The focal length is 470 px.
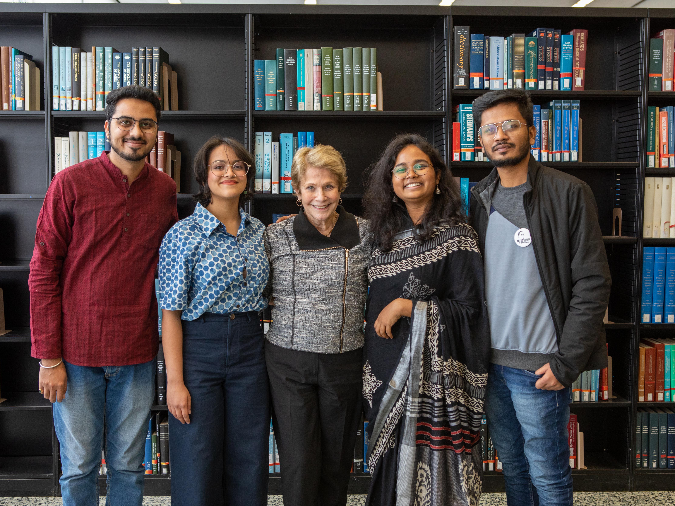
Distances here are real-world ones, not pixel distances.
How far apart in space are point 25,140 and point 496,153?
272 centimetres

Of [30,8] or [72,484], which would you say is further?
[30,8]

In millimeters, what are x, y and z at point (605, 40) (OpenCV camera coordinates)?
(1623, -1288, 2869)

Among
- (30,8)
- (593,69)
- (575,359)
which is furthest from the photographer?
(593,69)

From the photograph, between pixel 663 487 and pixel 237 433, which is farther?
pixel 663 487

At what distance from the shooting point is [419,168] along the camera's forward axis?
1.66 m

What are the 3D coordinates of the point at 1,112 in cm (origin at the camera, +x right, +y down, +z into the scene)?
(-181, -76, 247)

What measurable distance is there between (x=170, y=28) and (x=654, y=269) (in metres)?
3.12

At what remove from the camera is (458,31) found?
255 cm

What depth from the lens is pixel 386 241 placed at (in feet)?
5.58

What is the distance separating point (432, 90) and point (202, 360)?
215 cm

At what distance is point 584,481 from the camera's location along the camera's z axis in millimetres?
2716

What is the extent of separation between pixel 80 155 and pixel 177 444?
173cm

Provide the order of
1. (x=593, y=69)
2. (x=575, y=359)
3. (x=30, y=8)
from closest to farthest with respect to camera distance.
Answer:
1. (x=575, y=359)
2. (x=30, y=8)
3. (x=593, y=69)

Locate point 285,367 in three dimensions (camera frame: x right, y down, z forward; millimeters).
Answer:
(-188, 406, 1654)

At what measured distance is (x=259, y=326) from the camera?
67.7 inches

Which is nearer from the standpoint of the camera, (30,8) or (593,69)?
(30,8)

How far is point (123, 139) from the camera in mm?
1687

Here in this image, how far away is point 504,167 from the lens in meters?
1.73

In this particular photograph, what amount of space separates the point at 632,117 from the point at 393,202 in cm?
184

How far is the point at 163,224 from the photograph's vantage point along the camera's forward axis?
1.77 meters

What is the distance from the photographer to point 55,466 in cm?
254

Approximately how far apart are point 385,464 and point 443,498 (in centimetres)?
22
